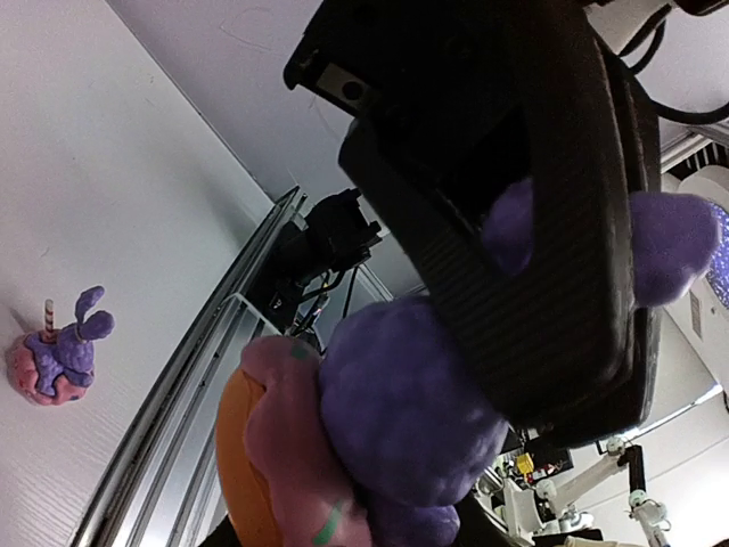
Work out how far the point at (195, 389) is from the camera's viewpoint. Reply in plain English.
It's roughly 324 mm from the lens.
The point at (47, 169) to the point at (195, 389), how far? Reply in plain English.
Looks like 258 mm.
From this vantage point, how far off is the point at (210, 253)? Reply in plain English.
445 mm from the camera.
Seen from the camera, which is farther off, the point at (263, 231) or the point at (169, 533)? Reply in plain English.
It's the point at (263, 231).
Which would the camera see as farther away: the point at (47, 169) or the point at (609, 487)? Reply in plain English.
That would be the point at (609, 487).
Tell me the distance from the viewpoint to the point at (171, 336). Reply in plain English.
Estimated at 341 mm.
